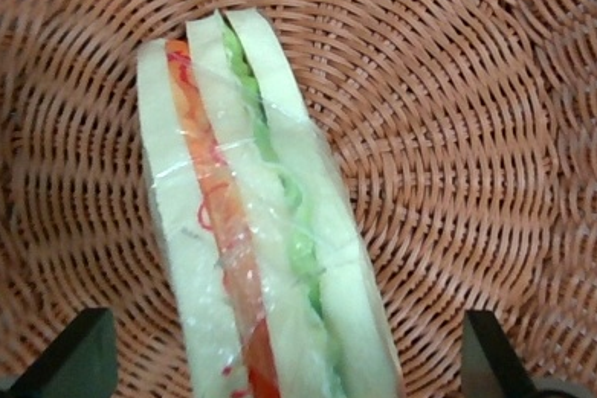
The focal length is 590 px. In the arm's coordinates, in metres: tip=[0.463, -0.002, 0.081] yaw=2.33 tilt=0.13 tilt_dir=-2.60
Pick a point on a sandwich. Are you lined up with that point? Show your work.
Sandwich: pixel (257, 259)
Spot straight below the gripper: (293, 320)
Error right in the image ~ -0.008 m
Error up in the image ~ 0.022 m
Image right, in the arm's axes = (cos(yaw), sin(yaw)) = (cos(2.33), sin(2.33)) = (-0.688, 0.725)
Image up, in the arm's axes = (-sin(yaw), cos(yaw)) = (-0.725, -0.688)
Move = error right * image right + error up * image up = -0.008 * (-0.688, 0.725) + 0.022 * (-0.725, -0.688) = (-0.010, -0.021) m
New position = tip + move = (0.463, -0.002) + (-0.010, -0.021) = (0.453, -0.023) m
Distance to move = sqrt((-0.010)**2 + (-0.021)**2) = 0.023 m
Lined up (within 0.02 m)? 0.023 >= 0.02, so no
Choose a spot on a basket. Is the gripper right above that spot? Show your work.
Basket: pixel (530, 109)
Spot straight below the gripper: (293, 320)
Error right in the image ~ 0.090 m
Error up in the image ~ 0.058 m
Image right, in the arm's axes = (cos(yaw), sin(yaw)) = (cos(2.33), sin(2.33)) = (-0.688, 0.725)
Image up, in the arm's axes = (-sin(yaw), cos(yaw)) = (-0.725, -0.688)
Move = error right * image right + error up * image up = 0.090 * (-0.688, 0.725) + 0.058 * (-0.725, -0.688) = (-0.104, 0.025) m
New position = tip + move = (0.463, -0.002) + (-0.104, 0.025) = (0.359, 0.023) m
Distance to move = sqrt((-0.104)**2 + 0.025**2) = 0.107 m
Lined up (within 0.02 m)? 0.107 >= 0.02, so no
